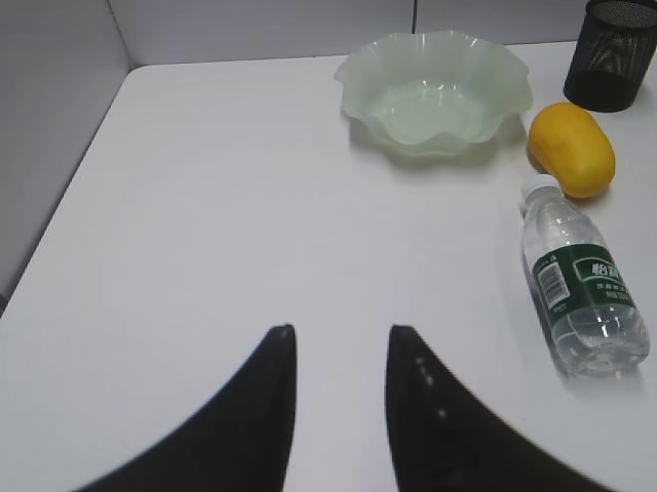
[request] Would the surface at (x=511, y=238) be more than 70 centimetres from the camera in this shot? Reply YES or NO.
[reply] NO
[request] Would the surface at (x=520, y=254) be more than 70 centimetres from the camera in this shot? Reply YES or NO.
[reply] NO
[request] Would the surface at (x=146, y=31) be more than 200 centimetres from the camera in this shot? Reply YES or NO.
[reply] NO
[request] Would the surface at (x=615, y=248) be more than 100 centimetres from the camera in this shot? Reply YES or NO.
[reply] NO
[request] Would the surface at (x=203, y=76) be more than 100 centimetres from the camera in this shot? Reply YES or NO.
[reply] NO
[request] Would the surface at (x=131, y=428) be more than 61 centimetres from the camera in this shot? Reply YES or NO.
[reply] NO
